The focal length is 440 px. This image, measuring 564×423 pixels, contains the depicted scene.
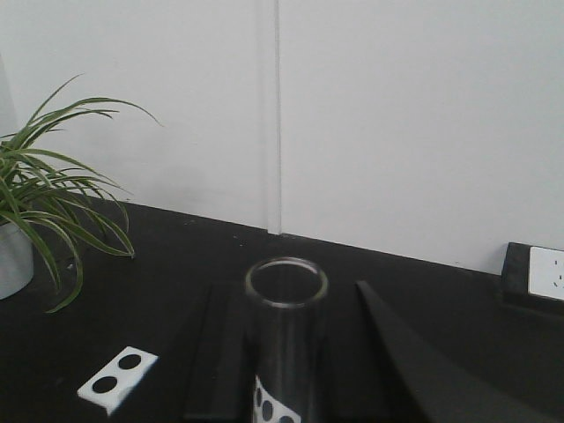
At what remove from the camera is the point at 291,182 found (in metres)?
0.879

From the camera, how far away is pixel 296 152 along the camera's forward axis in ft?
2.789

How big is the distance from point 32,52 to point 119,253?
0.562 meters

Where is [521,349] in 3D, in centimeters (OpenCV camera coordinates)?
(32.9, 20.8, 60.5)

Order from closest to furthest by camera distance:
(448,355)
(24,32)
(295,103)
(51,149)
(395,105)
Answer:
(448,355) → (395,105) → (295,103) → (24,32) → (51,149)

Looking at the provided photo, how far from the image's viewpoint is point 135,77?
36.99 inches

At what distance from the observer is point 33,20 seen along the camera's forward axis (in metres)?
0.998

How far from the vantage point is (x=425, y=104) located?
28.61 inches

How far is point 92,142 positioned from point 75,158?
82mm

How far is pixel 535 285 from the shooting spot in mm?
681

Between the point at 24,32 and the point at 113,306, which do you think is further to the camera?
the point at 24,32

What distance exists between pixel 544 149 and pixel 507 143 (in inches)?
2.06

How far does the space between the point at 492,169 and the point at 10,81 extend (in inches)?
44.06

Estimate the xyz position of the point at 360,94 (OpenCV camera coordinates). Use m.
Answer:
(0.138, -0.181, 0.763)

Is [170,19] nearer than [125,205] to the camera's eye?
Yes

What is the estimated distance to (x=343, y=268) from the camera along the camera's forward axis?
0.798 meters

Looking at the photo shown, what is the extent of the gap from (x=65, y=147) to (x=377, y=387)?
117.0 cm

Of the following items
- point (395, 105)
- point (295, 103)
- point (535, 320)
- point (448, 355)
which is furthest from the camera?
point (295, 103)

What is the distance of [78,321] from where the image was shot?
2.174 feet

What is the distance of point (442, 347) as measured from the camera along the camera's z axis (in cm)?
60.7

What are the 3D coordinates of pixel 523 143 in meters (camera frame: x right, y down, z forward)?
(0.379, -0.086, 0.689)

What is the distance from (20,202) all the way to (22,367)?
25.0 centimetres

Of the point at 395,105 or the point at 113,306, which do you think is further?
the point at 395,105
